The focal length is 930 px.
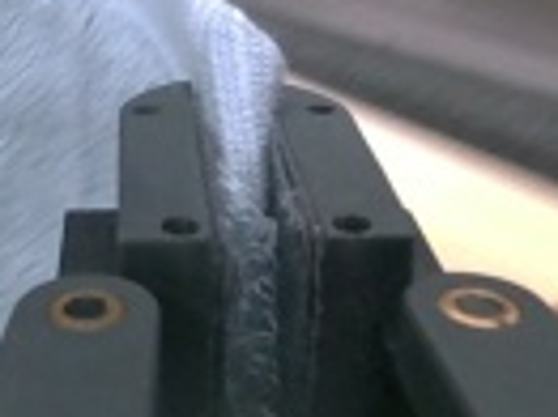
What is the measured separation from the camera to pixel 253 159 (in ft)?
0.324

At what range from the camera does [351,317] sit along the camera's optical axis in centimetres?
8.1

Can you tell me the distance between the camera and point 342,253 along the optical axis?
80mm

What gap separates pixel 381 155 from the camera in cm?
51.6

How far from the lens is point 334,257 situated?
0.080 meters

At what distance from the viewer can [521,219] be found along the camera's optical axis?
48.3 cm

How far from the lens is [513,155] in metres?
1.516

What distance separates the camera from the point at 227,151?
0.100m

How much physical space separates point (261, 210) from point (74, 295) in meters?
0.028

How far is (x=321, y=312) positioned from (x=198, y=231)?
0.041 ft

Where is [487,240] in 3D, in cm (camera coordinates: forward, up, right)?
(47.3, -1.4, 9.9)

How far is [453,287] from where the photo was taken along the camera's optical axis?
0.252 feet

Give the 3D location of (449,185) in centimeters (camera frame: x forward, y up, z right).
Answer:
(50.1, 1.4, 8.6)

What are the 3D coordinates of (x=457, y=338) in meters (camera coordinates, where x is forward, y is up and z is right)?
(0.070, -0.009, 0.012)
